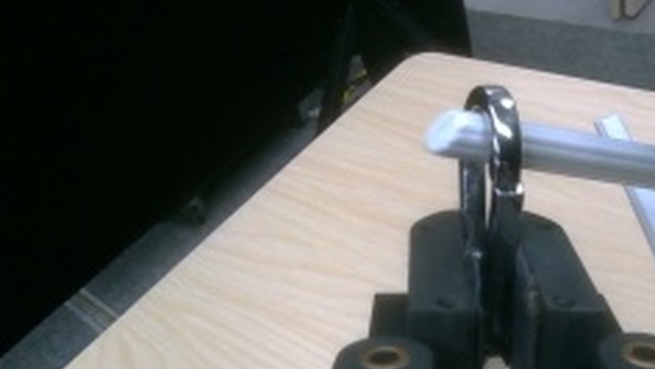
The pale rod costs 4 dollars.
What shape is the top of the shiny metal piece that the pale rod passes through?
A rounded loop
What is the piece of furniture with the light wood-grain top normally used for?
Putting things on or working at
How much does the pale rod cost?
4 dollars
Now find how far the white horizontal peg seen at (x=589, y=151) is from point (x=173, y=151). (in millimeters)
1176 mm
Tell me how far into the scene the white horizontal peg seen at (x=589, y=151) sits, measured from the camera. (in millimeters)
78 mm
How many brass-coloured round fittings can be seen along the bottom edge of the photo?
Two
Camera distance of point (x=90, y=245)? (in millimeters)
1165 mm
